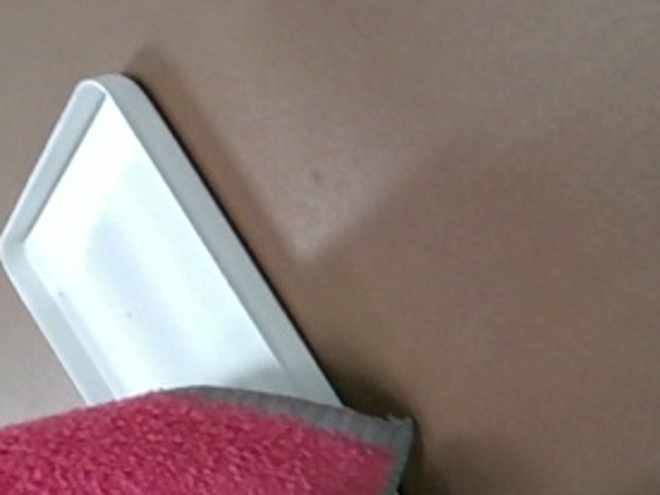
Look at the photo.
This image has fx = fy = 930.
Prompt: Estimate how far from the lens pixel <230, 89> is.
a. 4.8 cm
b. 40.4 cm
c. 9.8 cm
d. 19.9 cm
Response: d

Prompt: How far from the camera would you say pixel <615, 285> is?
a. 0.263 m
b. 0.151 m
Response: b

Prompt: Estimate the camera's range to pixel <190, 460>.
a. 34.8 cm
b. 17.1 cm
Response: b

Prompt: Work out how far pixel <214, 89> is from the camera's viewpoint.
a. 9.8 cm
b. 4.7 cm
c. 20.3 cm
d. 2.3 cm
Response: c

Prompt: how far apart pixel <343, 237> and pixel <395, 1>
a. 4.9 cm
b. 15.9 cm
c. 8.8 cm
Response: a

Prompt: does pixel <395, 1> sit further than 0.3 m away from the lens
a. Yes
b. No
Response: b

